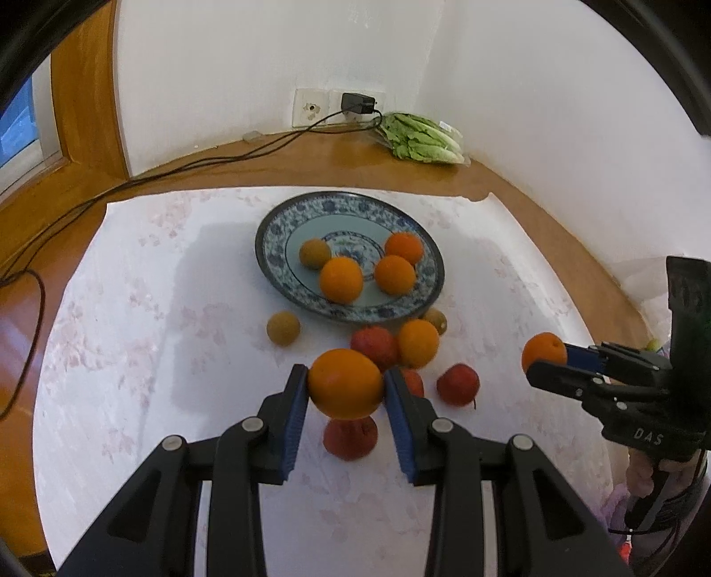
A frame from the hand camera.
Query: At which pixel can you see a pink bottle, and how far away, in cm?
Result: There isn't a pink bottle in this view.
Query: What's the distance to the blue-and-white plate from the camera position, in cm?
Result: Roughly 24.8 cm.
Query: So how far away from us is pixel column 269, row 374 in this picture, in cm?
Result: Roughly 17.5 cm.
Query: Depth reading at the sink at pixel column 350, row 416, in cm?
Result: I can't see the sink here.
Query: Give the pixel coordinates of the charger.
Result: column 358, row 103
